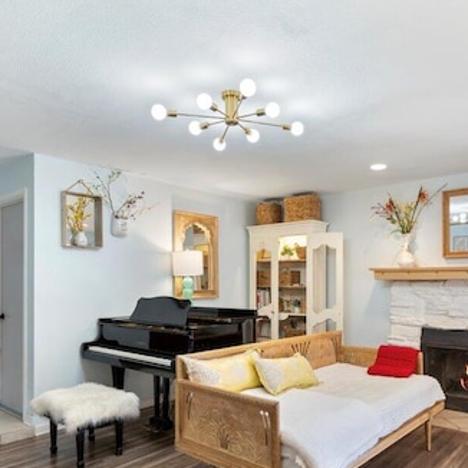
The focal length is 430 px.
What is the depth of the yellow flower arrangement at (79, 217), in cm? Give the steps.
Edge pixels: (79, 197), (79, 232)
Real size ≈ 32.4 cm
Size in pixels = 232 − 197 = 35 px
Distance from the camera = focal length × real size ÷ size in pixels = 430 × 32.4 ÷ 35 = 398.1 cm
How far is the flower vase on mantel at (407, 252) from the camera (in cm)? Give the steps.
Edge pixels: (403, 234), (407, 267)
Real size ≈ 35.1 cm
Size in pixels = √((407 − 403)² + (267 − 234)²) = 33 px
Distance from the camera = focal length × real size ÷ size in pixels = 430 × 35.1 ÷ 33 = 457.4 cm
